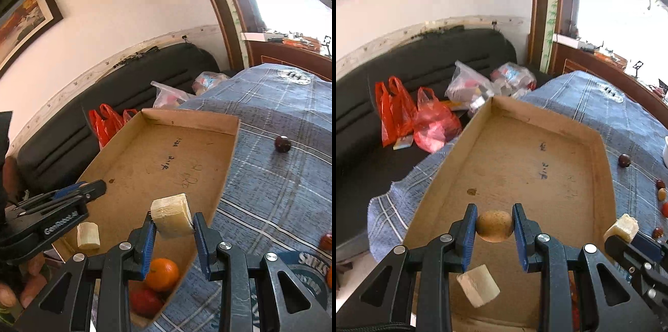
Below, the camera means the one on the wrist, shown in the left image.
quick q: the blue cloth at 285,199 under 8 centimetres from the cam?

nope

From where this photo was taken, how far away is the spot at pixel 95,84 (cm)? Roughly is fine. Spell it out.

ninety-three centimetres

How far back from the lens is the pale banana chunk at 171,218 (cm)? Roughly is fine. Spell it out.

ten centimetres

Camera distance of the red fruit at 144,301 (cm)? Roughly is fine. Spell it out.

eleven centimetres

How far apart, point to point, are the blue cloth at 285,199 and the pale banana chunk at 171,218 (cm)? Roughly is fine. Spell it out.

fifteen centimetres

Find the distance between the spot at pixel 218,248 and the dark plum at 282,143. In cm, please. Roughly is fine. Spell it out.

twenty centimetres

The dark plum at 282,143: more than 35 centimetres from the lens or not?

nope

